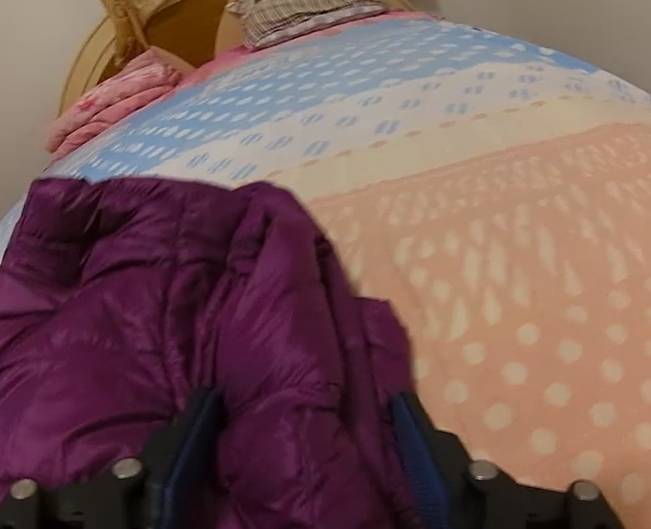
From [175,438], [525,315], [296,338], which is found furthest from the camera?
[525,315]

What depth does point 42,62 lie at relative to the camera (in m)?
1.339

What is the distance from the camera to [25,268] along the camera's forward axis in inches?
6.49

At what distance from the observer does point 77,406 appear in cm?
10.5

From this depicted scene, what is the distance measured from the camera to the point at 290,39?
123.6cm

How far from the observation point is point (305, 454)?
9.0cm

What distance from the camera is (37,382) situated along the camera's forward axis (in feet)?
0.370

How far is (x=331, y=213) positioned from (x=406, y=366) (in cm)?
14.0

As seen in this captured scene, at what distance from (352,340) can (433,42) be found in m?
0.662

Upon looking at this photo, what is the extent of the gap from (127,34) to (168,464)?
190.5 cm

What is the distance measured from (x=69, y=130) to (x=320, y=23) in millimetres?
1049

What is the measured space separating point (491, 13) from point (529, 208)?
73.31 inches

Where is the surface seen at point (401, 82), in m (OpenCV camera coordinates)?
(0.098, -0.232, 0.427)

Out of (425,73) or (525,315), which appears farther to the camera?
(425,73)

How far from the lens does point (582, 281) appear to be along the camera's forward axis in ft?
0.468

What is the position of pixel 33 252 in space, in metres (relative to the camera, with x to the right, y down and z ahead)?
(-0.169, -0.012, 0.168)

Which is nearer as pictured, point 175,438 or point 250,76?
point 175,438

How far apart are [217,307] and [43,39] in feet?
7.153

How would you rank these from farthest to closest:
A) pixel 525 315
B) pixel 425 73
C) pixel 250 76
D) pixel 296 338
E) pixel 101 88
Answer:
1. pixel 101 88
2. pixel 250 76
3. pixel 425 73
4. pixel 525 315
5. pixel 296 338

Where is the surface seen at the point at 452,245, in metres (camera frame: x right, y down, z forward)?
(0.068, -0.011, 0.193)

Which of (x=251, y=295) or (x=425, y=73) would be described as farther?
(x=425, y=73)

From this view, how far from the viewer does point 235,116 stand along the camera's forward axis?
0.540 m

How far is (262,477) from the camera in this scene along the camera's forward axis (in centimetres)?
9.0
